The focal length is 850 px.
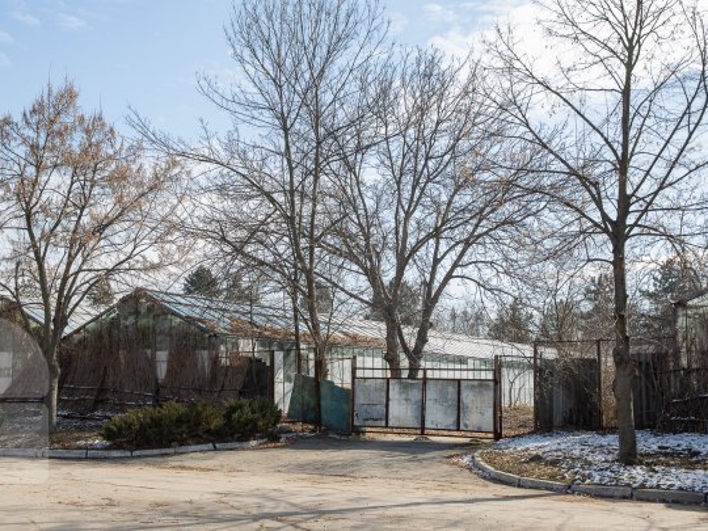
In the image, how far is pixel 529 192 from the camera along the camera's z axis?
14694mm

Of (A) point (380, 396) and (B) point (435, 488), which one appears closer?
(B) point (435, 488)

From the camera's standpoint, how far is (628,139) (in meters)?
14.8

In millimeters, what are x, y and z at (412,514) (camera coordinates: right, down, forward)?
(694, 2977, 10176)

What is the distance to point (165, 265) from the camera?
902 inches

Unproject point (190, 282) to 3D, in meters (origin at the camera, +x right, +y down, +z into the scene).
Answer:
(-6.58, 0.69, 33.86)

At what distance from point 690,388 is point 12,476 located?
45.8 feet

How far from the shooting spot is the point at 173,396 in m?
26.2

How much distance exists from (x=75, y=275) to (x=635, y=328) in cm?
2388

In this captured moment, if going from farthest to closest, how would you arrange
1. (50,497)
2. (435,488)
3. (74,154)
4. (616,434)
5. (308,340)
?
(308,340) > (74,154) > (616,434) > (435,488) > (50,497)

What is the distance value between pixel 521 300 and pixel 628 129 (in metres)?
8.95

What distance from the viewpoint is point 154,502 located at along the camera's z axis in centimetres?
1089

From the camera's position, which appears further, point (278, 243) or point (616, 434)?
point (278, 243)

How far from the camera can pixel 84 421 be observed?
27046mm

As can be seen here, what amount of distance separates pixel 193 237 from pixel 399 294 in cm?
614

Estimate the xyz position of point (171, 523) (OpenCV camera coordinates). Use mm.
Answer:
(-1998, 2822, 9165)

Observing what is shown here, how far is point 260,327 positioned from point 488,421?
8.87 meters

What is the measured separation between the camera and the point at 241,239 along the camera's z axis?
73.4 feet

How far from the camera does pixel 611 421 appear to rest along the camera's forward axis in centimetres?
2063

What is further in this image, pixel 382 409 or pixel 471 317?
pixel 471 317

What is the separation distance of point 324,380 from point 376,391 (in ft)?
6.09

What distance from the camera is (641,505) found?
39.0 feet

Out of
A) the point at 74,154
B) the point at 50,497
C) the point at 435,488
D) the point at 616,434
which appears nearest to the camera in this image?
the point at 50,497
